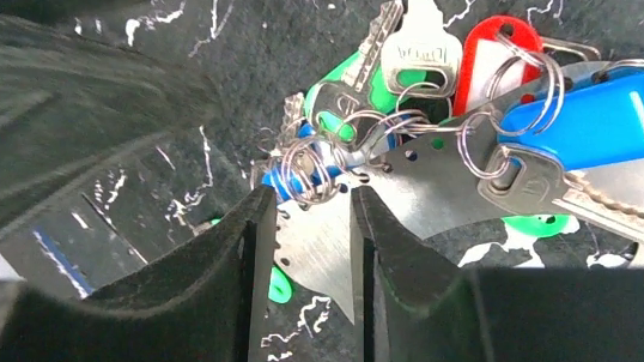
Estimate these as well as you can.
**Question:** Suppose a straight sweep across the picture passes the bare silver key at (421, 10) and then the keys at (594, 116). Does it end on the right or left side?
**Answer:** right

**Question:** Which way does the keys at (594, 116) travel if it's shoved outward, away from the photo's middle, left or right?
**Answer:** right

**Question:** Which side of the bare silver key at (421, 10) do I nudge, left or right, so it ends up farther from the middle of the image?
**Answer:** left

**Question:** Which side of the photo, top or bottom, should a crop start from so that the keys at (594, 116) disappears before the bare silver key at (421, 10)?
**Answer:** bottom

